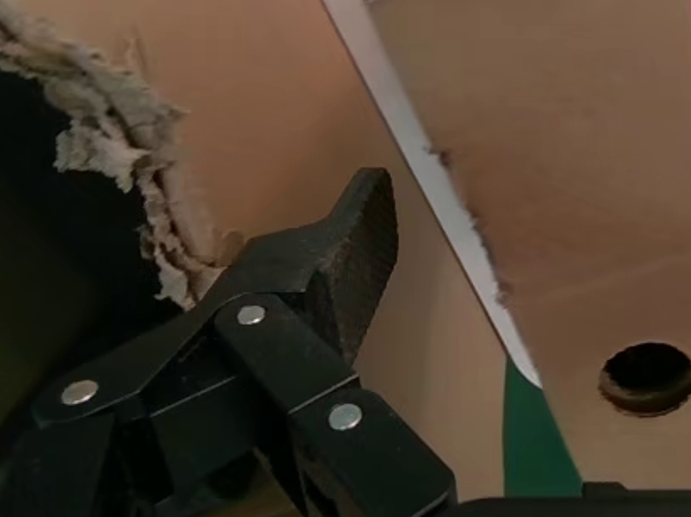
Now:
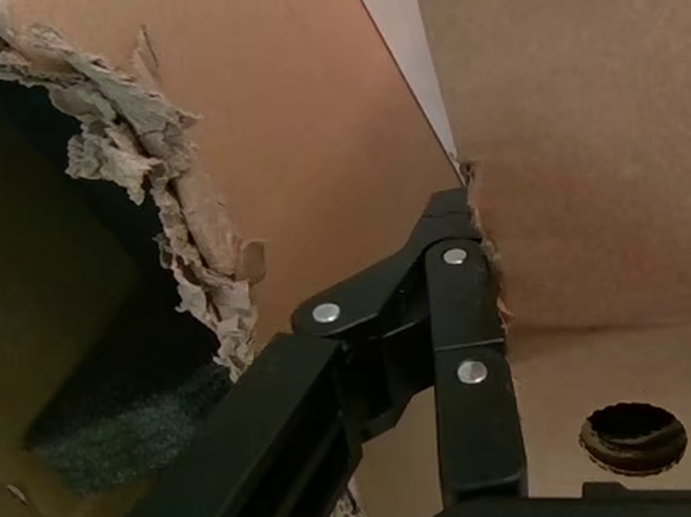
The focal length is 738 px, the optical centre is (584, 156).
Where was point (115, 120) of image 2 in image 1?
[108, 113]
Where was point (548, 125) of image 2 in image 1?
[512, 103]
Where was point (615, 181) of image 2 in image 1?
[572, 154]
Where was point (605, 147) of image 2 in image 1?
[563, 123]
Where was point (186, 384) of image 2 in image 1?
hidden
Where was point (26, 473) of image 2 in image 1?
out of view
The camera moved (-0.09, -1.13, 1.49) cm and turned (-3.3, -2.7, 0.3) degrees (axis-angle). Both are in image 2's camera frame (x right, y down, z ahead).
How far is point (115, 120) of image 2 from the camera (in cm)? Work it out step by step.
In image 1: (108, 113)
Lens distortion: small
Without the rotation = (108, 113) rotated by (3.3, 2.7, -0.3) degrees = (153, 74)
Disparity in y = 74 − 120 = -46 px
Pixels from centre = 74 − 156 = -82 px
Depth = (focal length × move down − pixels from centre × move ahead) / disparity = (738 × (-1.13) − (-82) × 1.49) / (-46) = (-833.94 − (-122.18)) / (-46) = -711.76 / (-46) = 15.5 cm
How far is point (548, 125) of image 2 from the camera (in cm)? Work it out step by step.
In image 1: (512, 103)
Lens distortion: small
Without the rotation = (512, 103) rotated by (3.3, 2.7, -0.3) degrees = (546, 61)
Disparity in y = 61 − 125 = -64 px
Pixels from centre = 61 − 156 = -95 px
Depth = (focal length × move down − pixels from centre × move ahead) / disparity = (738 × (-1.13) − (-95) × 1.49) / (-64) = (-833.94 − (-141.55)) / (-64) = -692.39 / (-64) = 10.8 cm
